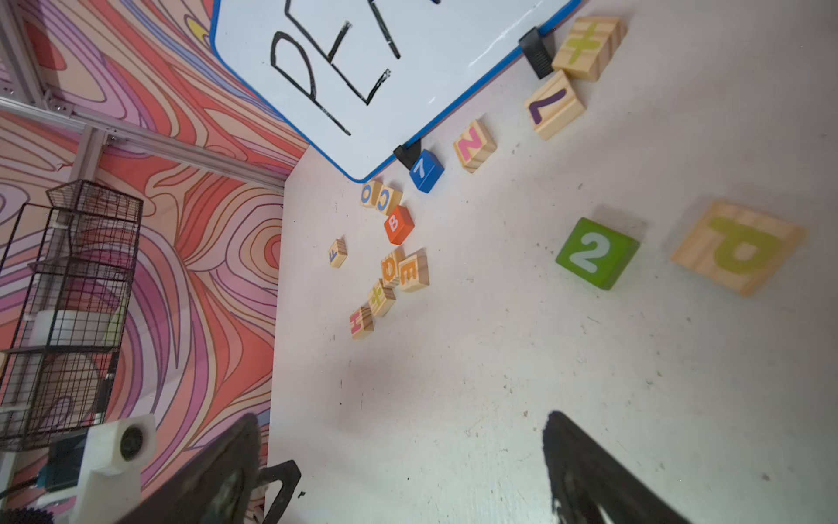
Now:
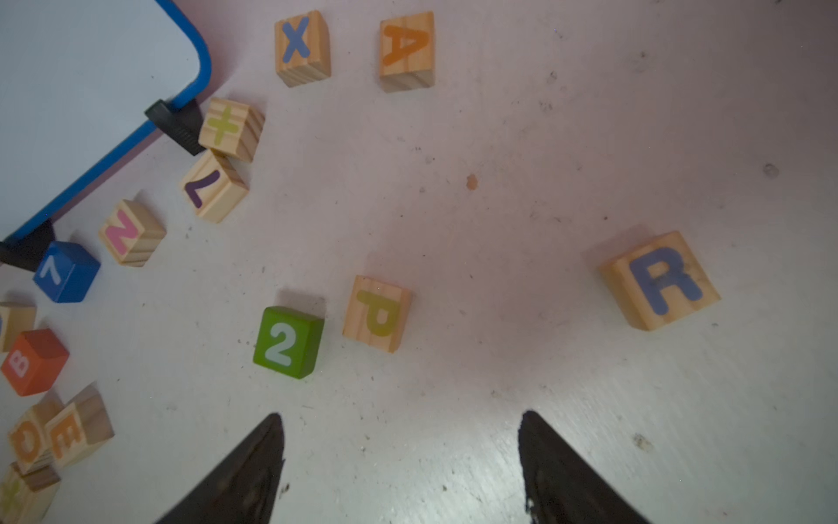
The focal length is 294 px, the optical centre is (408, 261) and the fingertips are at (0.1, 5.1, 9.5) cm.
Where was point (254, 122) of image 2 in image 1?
[616, 37]
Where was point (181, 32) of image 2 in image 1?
out of view
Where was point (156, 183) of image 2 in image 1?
[497, 107]
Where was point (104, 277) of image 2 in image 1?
[444, 178]
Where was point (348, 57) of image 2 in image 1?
out of view
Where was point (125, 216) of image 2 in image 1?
[474, 132]
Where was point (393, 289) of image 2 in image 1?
[774, 221]
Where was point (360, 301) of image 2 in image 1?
[713, 229]
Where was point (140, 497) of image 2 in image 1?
[436, 329]
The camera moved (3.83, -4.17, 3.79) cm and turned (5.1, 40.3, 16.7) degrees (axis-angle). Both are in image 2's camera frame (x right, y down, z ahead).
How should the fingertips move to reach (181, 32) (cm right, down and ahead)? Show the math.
Match in image 1: out of view, so can't triangulate
Depth by eye ≈ 16.3 cm
Right of the camera ≈ -12.6 cm
Down from the camera ≈ -11.9 cm
From the fingertips = (right, down, depth) − fingertips = (-12.6, -11.9, 16.3) − (0.1, 5.1, 9.5) = (-12.7, -17.0, 6.8) cm
Between the fingers? no
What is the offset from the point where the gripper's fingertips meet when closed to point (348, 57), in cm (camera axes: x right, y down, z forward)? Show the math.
Match in image 1: out of view, so can't triangulate
Depth by eye ≈ 18.5 cm
Right of the camera ≈ -3.7 cm
Down from the camera ≈ -12.0 cm
From the fingertips = (right, down, depth) − fingertips = (-3.7, -12.0, 18.5) − (0.1, 5.1, 9.5) = (-3.8, -17.1, 9.0) cm
Between the fingers? no
